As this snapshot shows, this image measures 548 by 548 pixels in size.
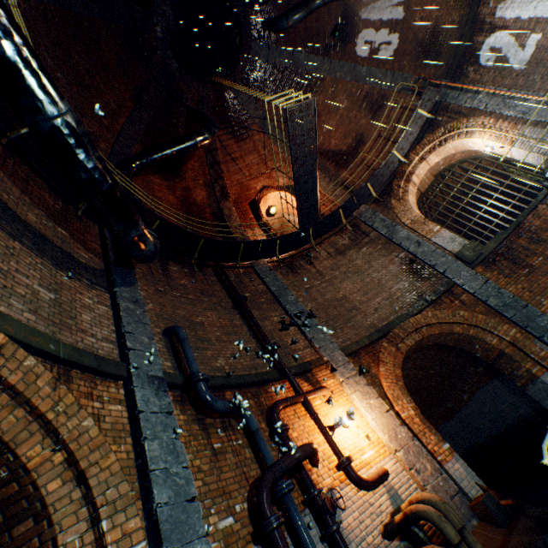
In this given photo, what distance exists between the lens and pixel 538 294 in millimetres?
8195

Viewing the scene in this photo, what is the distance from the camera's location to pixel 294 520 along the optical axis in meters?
4.11

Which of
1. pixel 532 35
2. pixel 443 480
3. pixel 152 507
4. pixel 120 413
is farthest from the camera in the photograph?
pixel 532 35

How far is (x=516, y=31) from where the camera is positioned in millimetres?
8602

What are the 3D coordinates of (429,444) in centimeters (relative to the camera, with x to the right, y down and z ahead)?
(370, 407, 652)

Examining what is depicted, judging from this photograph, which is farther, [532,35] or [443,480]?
[532,35]

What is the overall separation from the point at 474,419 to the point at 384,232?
890 cm

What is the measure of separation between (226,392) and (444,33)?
14364mm

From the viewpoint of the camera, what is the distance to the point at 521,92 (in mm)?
8781

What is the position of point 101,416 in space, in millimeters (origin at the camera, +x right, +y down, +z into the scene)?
(-2166, 1790, 3439)

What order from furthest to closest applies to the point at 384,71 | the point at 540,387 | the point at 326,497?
the point at 384,71 > the point at 540,387 > the point at 326,497

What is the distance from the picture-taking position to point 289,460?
4195 millimetres

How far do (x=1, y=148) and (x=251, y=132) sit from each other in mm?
11259

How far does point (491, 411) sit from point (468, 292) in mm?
5290

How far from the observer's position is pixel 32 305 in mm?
3615

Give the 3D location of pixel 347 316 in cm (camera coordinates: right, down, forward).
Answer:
(257, 149, 960)

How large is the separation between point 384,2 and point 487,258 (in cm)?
1087

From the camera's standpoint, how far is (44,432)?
2709 millimetres

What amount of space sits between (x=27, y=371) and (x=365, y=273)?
1018 centimetres

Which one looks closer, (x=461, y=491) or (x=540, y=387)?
(x=461, y=491)

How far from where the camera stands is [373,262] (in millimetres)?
11070

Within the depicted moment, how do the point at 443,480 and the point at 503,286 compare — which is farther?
the point at 503,286

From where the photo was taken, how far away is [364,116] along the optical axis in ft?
43.4
